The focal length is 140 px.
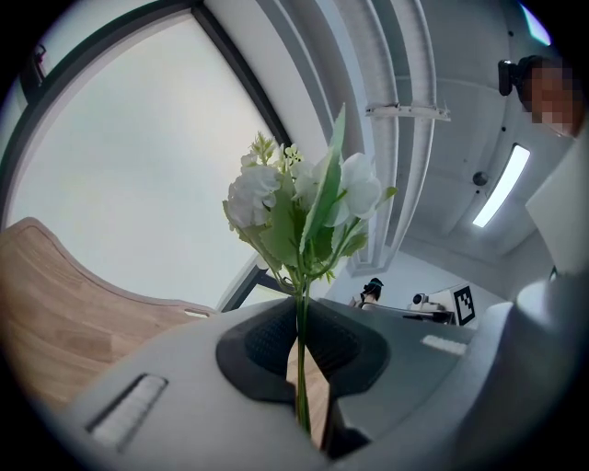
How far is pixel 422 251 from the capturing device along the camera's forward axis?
6.495ft

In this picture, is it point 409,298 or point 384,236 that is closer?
point 384,236

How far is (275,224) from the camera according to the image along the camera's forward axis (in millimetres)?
95

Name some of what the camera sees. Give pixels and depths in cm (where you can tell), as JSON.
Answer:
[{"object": "blooms", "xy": [254, 196], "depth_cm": 9.5}, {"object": "stem", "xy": [302, 368]}]

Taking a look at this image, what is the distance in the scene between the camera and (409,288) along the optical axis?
181.4 cm

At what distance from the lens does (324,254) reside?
96mm

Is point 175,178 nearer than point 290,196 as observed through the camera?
No

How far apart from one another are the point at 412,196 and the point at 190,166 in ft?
4.621

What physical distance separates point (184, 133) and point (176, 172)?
19.4 centimetres

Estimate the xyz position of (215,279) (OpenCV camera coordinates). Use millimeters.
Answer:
(-572, 346, 894)

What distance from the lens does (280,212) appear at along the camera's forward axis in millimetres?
95

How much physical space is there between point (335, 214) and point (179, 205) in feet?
2.646

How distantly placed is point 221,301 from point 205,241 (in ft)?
1.827

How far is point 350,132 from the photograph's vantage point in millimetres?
777

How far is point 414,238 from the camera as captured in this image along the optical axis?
2.163m

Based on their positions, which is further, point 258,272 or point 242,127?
point 258,272

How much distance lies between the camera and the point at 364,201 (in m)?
0.088

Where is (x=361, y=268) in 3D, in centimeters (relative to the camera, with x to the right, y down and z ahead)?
(121.8, 68.2, 237.9)
